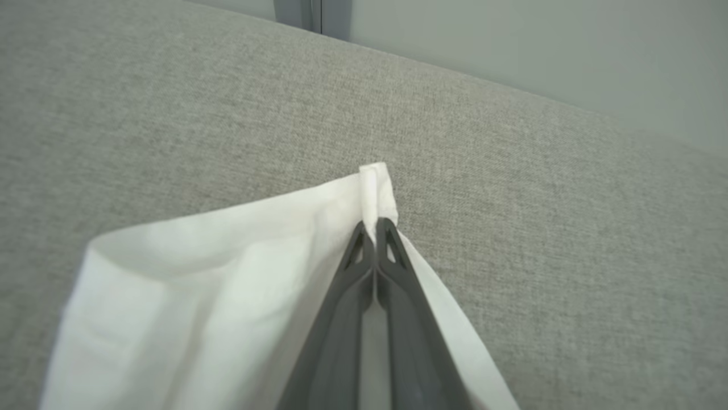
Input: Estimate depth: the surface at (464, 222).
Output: Approximately 11.6 centimeters.
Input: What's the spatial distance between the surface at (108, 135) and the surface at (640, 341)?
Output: Approximately 22.7 centimeters.
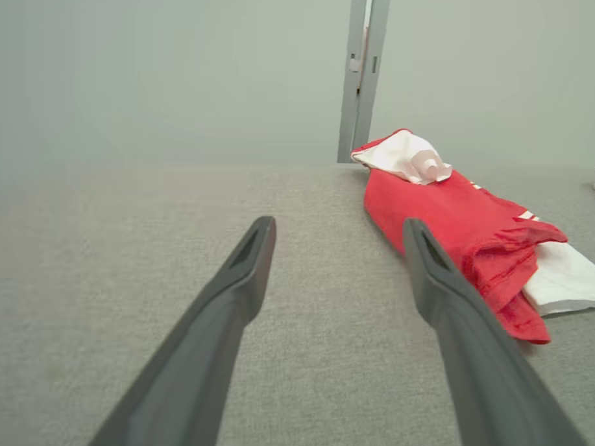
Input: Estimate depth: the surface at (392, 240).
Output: Approximately 29.4 centimeters.
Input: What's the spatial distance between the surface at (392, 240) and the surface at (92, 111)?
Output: Approximately 73.7 centimeters.
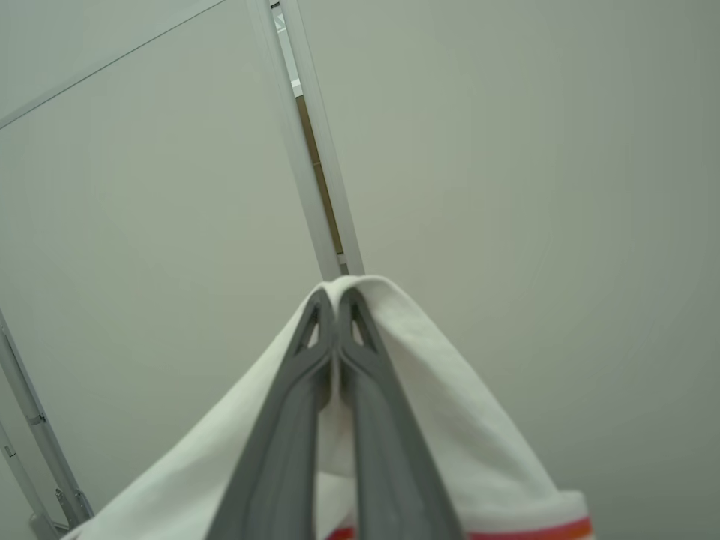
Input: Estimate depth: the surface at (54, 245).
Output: Approximately 60.6 centimeters.
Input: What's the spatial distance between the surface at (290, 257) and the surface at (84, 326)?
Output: Approximately 43.0 centimeters.
